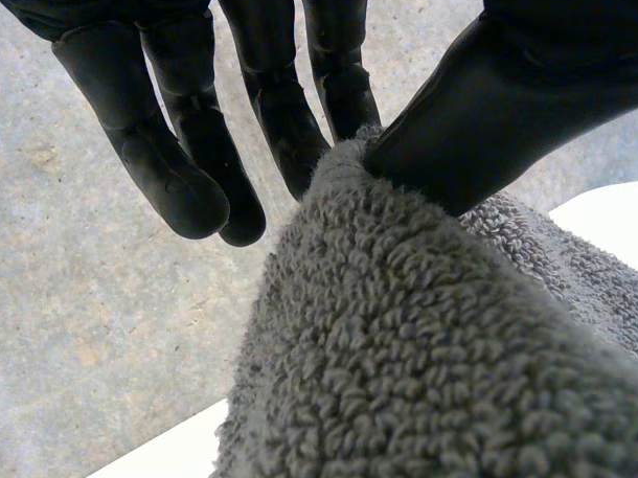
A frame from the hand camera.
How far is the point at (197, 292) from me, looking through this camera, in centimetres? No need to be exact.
59 centimetres.
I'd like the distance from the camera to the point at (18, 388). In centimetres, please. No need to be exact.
52 centimetres.
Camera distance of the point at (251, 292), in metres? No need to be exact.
0.62 metres.
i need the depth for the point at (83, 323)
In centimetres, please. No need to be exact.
54 centimetres.
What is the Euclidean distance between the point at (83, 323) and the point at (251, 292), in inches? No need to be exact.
9 inches.
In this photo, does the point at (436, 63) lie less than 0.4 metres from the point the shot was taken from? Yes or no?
No.
